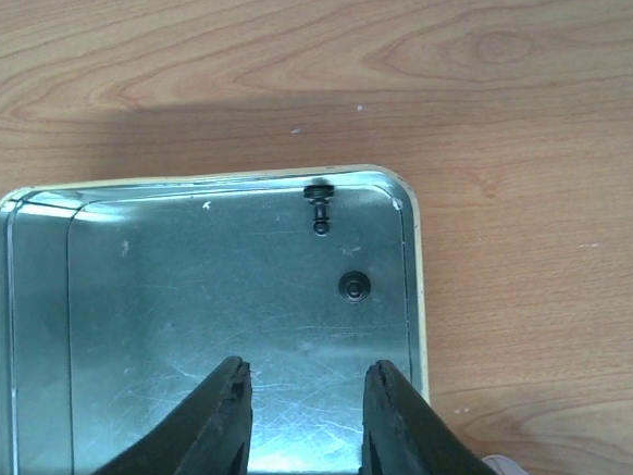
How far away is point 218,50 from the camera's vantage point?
23.0 centimetres

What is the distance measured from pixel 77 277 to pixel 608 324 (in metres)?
0.28

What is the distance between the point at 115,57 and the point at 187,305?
0.15 meters

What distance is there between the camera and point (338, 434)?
8.57 inches

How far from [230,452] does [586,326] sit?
0.659 feet

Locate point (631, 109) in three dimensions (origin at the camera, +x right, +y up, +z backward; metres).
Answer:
(0.157, 0.064, -0.212)

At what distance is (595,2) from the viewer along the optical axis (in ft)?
0.70

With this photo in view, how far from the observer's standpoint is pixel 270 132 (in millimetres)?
227

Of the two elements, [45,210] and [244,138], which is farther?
[244,138]

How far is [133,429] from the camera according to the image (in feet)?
0.74

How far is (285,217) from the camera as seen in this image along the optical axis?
22.3cm

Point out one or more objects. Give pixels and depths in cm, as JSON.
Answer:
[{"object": "tin", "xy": [35, 300], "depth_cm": 20.0}]

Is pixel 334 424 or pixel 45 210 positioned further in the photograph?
pixel 334 424

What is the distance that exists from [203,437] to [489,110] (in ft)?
0.69

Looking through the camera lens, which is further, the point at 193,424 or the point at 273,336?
the point at 273,336

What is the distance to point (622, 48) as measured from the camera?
213mm

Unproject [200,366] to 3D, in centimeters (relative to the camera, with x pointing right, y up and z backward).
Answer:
(-6.2, -6.9, -22.5)

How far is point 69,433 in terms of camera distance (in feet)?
0.72
